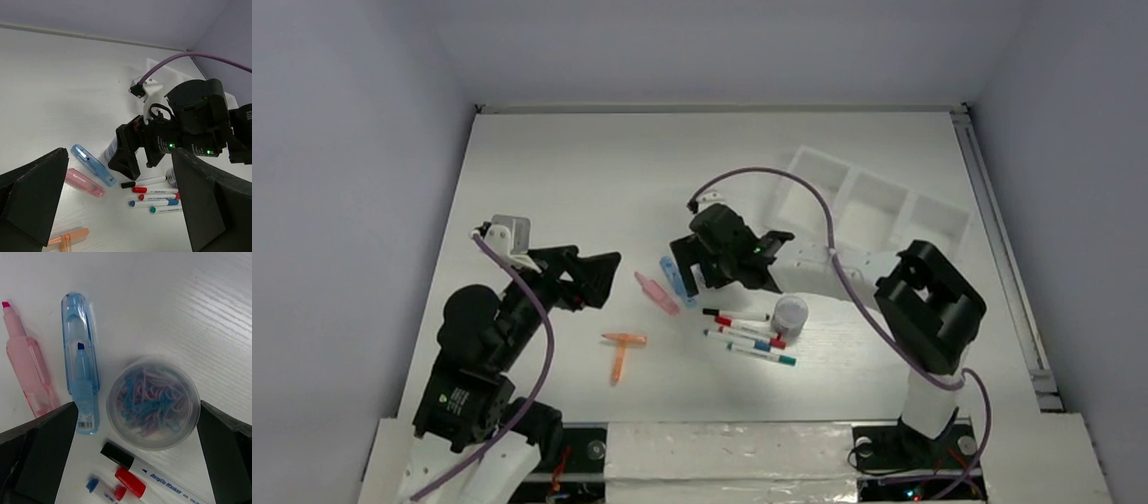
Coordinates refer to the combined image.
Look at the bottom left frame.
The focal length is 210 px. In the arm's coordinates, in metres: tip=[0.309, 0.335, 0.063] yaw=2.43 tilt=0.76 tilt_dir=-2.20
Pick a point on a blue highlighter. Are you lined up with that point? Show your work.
Blue highlighter: pixel (81, 375)
Spot straight below the gripper: (135, 406)
Gap right in the image ≈ -0.048 m
Gap up in the image ≈ 0.021 m
Image right, in the arm's axes = (cos(yaw), sin(yaw)) = (cos(2.43), sin(2.43)) = (-0.757, 0.653)
Image up, in the arm's axes = (-sin(yaw), cos(yaw)) = (-0.653, -0.757)
Move = gap right * image right + gap up * image up = -0.048 * (-0.757, 0.653) + 0.021 * (-0.653, -0.757) = (0.023, -0.047) m
Goal = tip + move = (0.309, 0.335) + (0.023, -0.047) = (0.332, 0.288) m
Length of the move = sqrt(0.023^2 + (-0.047)^2) = 0.052 m
Lined up (within 0.02 m)? 0.052 >= 0.02, so no
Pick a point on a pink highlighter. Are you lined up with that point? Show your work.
Pink highlighter: pixel (25, 365)
Spot straight below the gripper: (135, 406)
Gap right in the image ≈ -0.096 m
Gap up in the image ≈ 0.030 m
Image right, in the arm's axes = (cos(yaw), sin(yaw)) = (cos(2.43), sin(2.43)) = (-0.757, 0.653)
Image up, in the arm's axes = (-sin(yaw), cos(yaw)) = (-0.653, -0.757)
Move = gap right * image right + gap up * image up = -0.096 * (-0.757, 0.653) + 0.030 * (-0.653, -0.757) = (0.053, -0.085) m
Goal = tip + move = (0.309, 0.335) + (0.053, -0.085) = (0.362, 0.250) m
Length of the move = sqrt(0.053^2 + (-0.085)^2) = 0.100 m
Lined up (within 0.02 m)? 0.100 >= 0.02, so no
